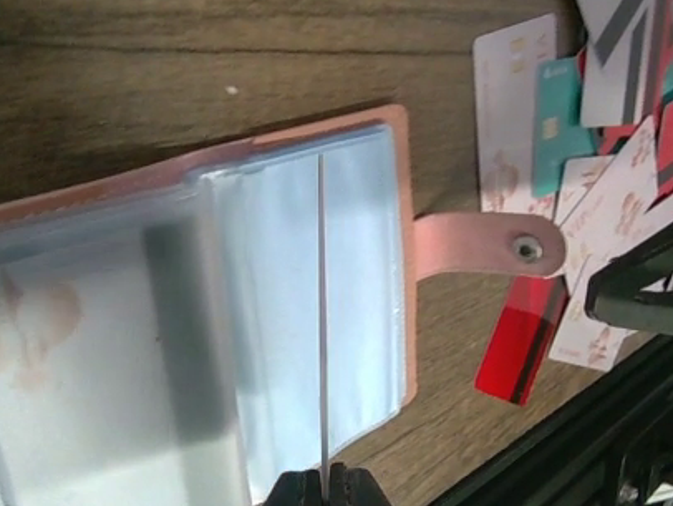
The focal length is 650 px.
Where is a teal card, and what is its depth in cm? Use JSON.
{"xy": [564, 140], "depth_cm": 27.2}
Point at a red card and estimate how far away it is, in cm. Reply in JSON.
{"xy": [531, 317], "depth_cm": 29.2}
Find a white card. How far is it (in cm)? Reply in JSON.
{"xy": [508, 55], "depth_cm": 23.3}
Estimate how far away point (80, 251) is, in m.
0.128
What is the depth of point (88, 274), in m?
0.130
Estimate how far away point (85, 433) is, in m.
0.138
